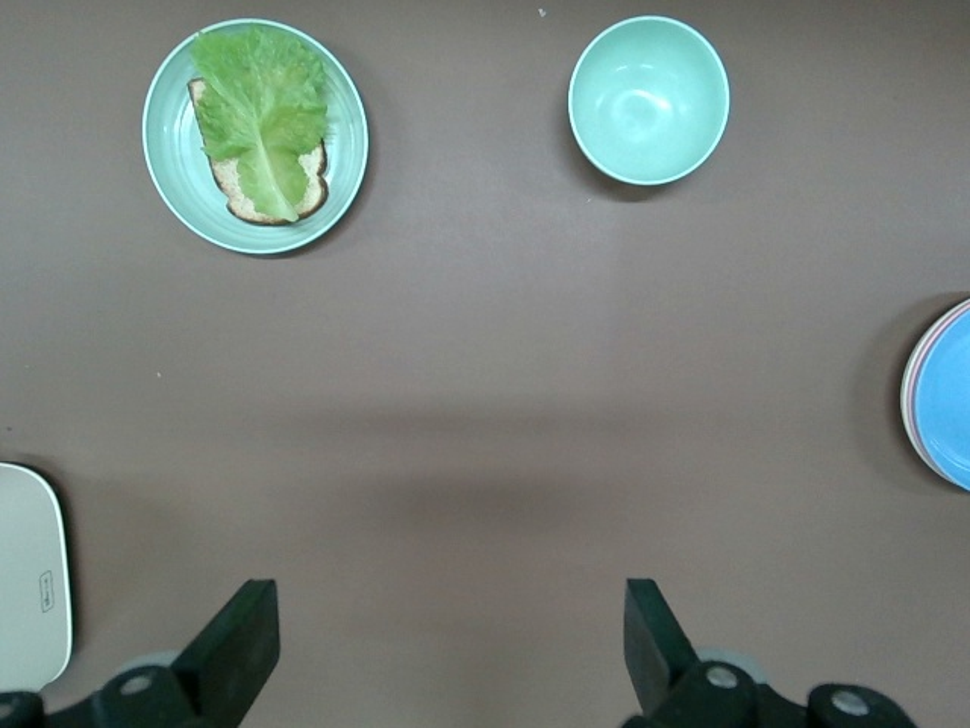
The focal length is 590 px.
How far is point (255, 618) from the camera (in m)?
0.137
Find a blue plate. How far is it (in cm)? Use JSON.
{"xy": [941, 385], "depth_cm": 55.1}
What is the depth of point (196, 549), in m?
0.592
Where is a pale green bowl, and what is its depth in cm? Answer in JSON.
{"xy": [647, 84], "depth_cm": 51.6}
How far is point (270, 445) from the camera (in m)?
0.577
